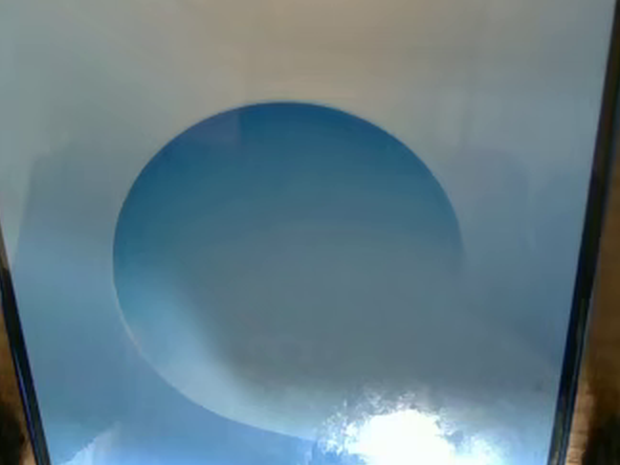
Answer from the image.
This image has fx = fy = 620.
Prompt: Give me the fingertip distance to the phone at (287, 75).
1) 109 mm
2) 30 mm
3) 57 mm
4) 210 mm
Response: 3

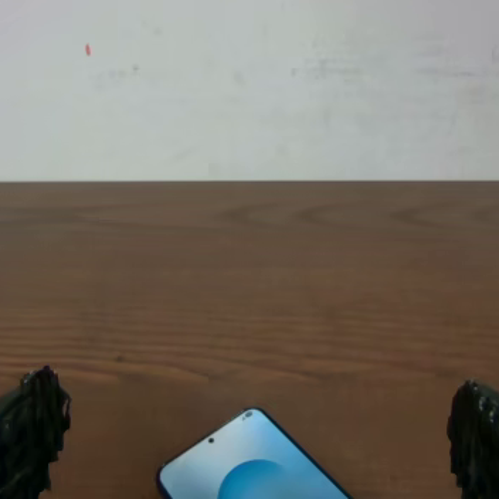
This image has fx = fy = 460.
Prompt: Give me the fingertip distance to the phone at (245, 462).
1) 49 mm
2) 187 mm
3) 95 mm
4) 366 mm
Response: 2

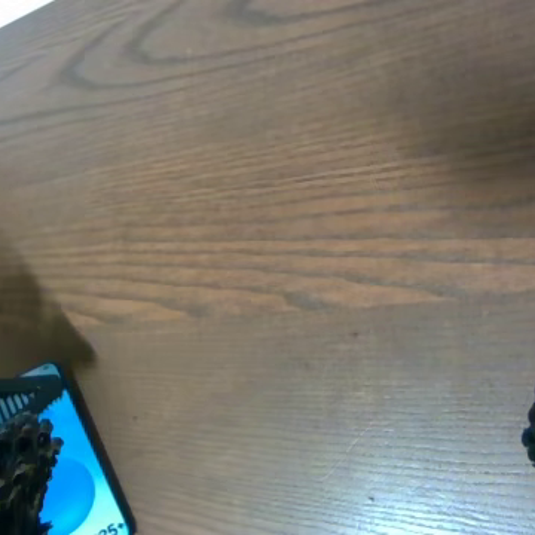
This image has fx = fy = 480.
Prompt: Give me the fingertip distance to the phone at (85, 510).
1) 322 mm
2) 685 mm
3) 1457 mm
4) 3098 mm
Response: 1

